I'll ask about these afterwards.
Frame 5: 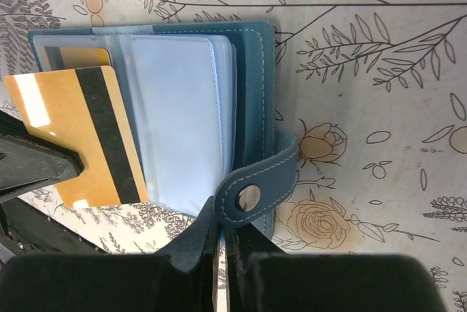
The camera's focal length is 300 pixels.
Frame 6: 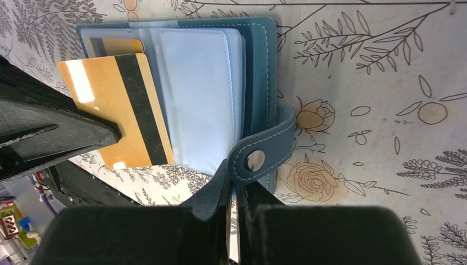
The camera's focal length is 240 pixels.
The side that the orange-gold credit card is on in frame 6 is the left.
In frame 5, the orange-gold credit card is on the left.
